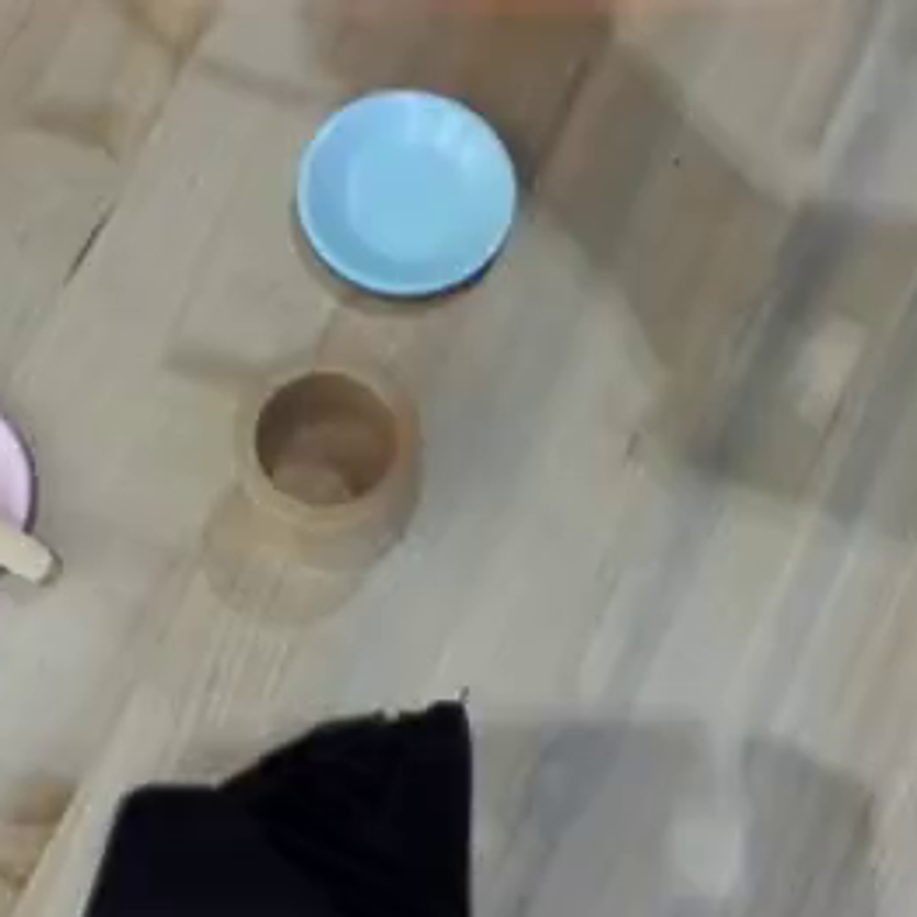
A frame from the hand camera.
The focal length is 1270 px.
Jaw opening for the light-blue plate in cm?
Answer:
7.8
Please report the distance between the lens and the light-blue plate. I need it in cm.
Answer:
46.8
